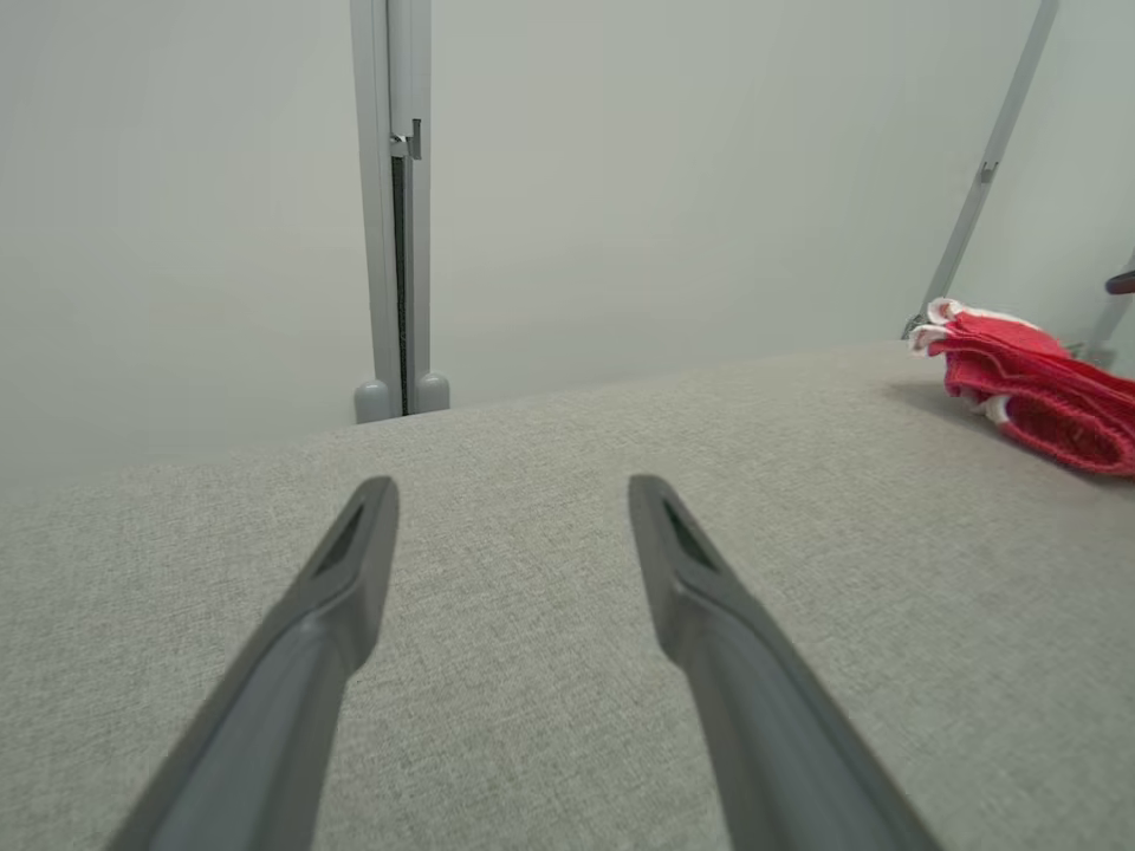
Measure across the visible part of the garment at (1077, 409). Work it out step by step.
Real size ≈ 5.9 cm
Endpoints: (1058, 462), (1094, 366)
Size in the image = √((1094 − 1058)² + (462 − 366)²) = 103 px
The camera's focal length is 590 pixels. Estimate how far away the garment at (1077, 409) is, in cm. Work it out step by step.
Depth = focal length × real size ÷ size in the image = 590 × 5.9 ÷ 103 = 33.8 cm
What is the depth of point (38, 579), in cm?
20.5
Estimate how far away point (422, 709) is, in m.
0.165
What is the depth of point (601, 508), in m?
0.254
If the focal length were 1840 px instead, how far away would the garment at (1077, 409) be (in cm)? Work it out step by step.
Depth = focal length × real size ÷ size in the image = 1840 × 5.9 ÷ 103 = 105.4 cm
